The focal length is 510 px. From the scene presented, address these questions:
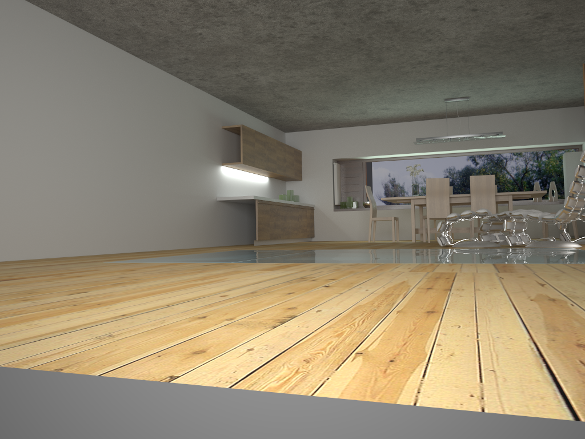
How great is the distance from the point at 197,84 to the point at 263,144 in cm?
196

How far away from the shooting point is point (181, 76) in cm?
720

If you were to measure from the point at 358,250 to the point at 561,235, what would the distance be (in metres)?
2.66

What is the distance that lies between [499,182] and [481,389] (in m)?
10.4

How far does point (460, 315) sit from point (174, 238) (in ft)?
20.2

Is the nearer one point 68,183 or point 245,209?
point 68,183

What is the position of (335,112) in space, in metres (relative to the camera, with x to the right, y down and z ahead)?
(0.82, -1.73, 9.59)

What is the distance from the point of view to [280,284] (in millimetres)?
2017

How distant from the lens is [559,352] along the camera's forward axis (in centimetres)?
84

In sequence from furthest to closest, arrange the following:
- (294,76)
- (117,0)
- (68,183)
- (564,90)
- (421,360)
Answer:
(564,90), (294,76), (68,183), (117,0), (421,360)

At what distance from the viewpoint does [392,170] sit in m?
11.0

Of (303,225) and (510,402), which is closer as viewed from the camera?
(510,402)

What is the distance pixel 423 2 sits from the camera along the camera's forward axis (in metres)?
4.99

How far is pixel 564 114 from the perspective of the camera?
9549 mm

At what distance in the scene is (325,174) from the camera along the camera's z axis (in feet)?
36.3

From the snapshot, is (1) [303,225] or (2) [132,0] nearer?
(2) [132,0]

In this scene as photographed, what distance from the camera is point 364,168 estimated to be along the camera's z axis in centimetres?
1119

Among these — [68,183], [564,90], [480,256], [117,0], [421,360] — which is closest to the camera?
[421,360]

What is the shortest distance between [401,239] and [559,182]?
323cm

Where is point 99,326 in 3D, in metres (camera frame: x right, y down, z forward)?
(-0.44, 0.28, 1.17)

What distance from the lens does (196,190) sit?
25.1 feet

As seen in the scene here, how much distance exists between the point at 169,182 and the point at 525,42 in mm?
4879

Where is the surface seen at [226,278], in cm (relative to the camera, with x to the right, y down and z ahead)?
(-31, 34, 234)
